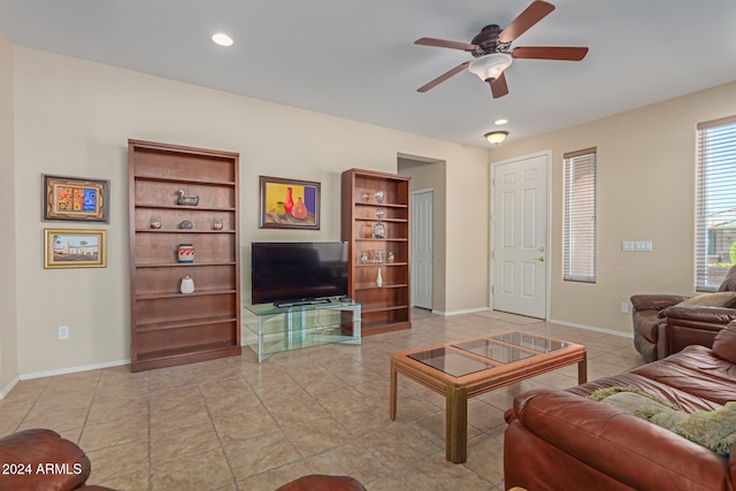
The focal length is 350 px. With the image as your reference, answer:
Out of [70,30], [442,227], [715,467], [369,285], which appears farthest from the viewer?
[442,227]

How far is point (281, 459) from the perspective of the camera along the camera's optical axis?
193 centimetres

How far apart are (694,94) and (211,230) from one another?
18.1ft

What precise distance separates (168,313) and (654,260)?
5584mm

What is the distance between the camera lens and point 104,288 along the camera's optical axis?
3.30 meters

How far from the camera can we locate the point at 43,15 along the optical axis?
256 cm

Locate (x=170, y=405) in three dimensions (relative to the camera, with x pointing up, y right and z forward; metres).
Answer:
(-1.17, -1.45, 2.56)

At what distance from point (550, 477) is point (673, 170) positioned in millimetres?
4447

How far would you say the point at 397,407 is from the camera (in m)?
2.52

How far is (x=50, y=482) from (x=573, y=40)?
3.89m

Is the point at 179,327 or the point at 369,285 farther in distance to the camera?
the point at 369,285

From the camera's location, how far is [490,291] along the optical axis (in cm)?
618

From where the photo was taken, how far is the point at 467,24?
8.71 feet

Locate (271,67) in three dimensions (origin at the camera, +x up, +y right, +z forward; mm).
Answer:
(1692, -912, 3312)

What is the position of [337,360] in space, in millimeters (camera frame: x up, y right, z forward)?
(-1175, -312, 3566)

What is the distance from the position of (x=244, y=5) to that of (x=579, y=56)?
2403mm

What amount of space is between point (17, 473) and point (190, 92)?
12.4 feet

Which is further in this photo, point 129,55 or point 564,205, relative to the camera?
point 564,205

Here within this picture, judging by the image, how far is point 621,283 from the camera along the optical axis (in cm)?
454

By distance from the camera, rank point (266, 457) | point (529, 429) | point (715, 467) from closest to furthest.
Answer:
1. point (715, 467)
2. point (529, 429)
3. point (266, 457)

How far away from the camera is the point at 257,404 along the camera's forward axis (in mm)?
2590

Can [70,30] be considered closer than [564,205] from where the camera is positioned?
Yes

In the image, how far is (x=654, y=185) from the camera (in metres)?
4.23
